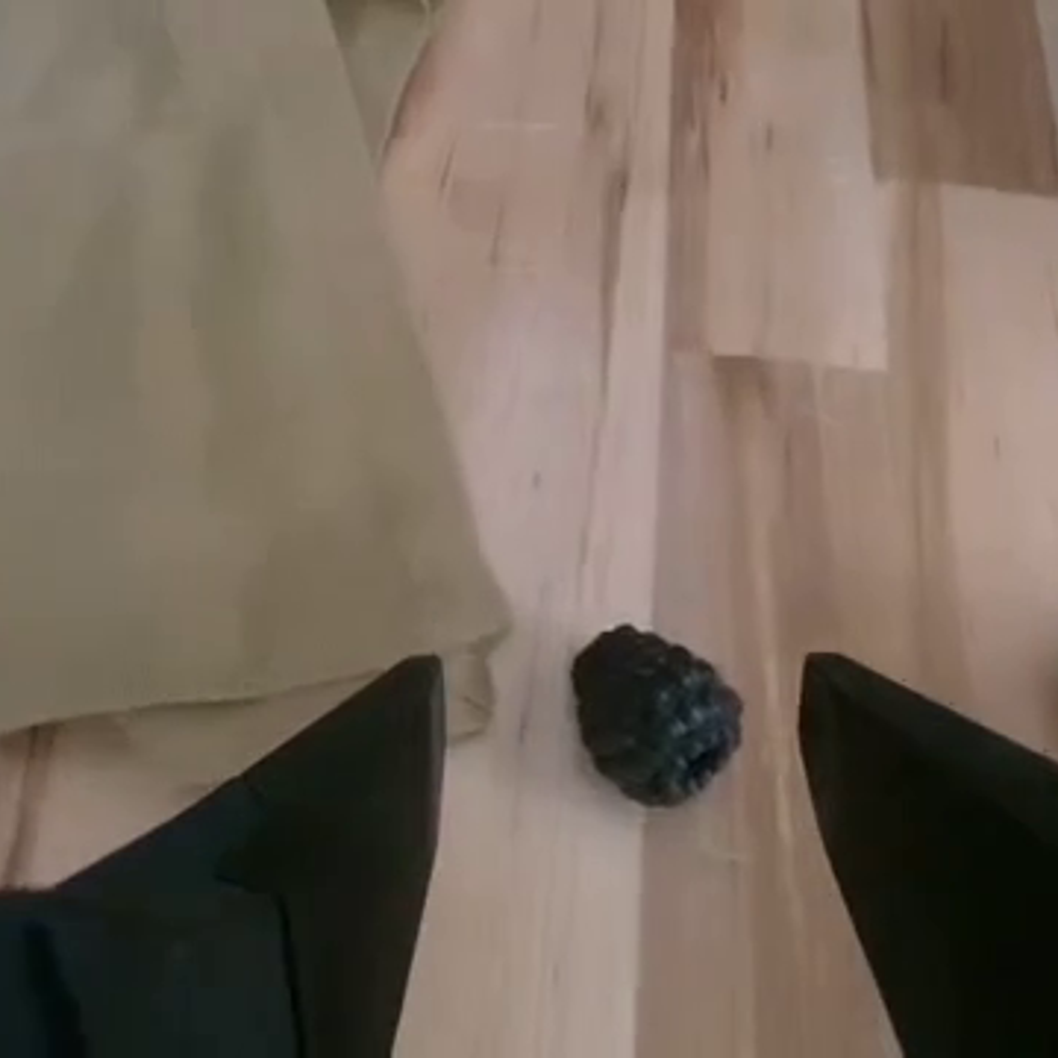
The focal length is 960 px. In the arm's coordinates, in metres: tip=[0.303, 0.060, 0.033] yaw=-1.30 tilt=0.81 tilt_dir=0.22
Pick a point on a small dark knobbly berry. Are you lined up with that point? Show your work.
Small dark knobbly berry: pixel (656, 715)
Going straight down, the gripper lands at: (608, 752)
Offset right in the picture ≈ 0.006 m
Offset up in the picture ≈ 0.004 m
Picture right, in the arm's axes = (cos(yaw), sin(yaw)) = (cos(-1.30), sin(-1.30)) = (0.267, -0.964)
Picture up, in the arm's axes = (-sin(yaw), cos(yaw)) = (0.964, 0.267)
Move = offset right · picture right + offset up · picture up = 0.006 · (0.267, -0.964) + 0.004 · (0.964, 0.267) = (0.005, -0.005) m
New position = tip + move = (0.303, 0.060) + (0.005, -0.005) = (0.308, 0.055) m
Length of the move = √(0.005² + (-0.005)²) = 0.007 m
Lined up (within 0.02 m)? 0.007 < 0.02, so yes
